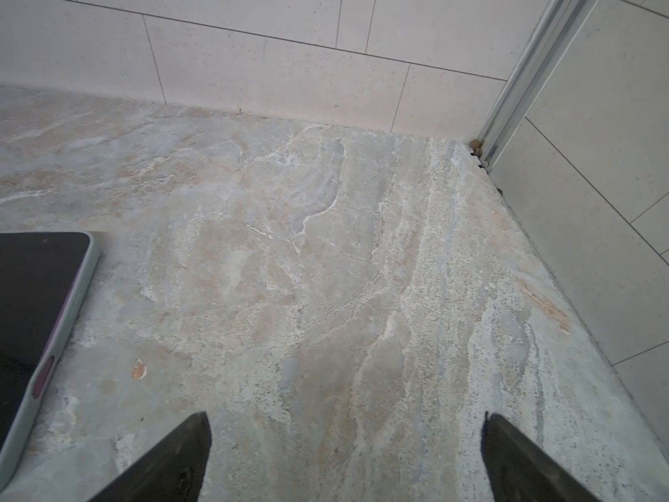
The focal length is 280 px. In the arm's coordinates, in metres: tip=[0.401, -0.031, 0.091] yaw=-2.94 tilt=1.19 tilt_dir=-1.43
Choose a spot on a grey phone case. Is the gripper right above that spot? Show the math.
Grey phone case: at (68, 312)
Spot straight below the gripper: (315, 471)
Gap right in the picture ≈ -0.157 m
Gap up in the picture ≈ 0.073 m
Picture right, in the arm's axes = (cos(yaw), sin(yaw)) = (cos(-2.94), sin(-2.94)) = (-0.980, -0.200)
Picture up, in the arm's axes = (-sin(yaw), cos(yaw)) = (0.200, -0.980)
Move = gap right * picture right + gap up * picture up = -0.157 * (-0.980, -0.200) + 0.073 * (0.200, -0.980) = (0.168, -0.040) m
Target = tip + move = (0.401, -0.031) + (0.168, -0.040) = (0.569, -0.071) m
Distance to move = sqrt(0.168^2 + (-0.040)^2) = 0.173 m
Lined up (within 0.02 m)? 0.173 >= 0.02, so no
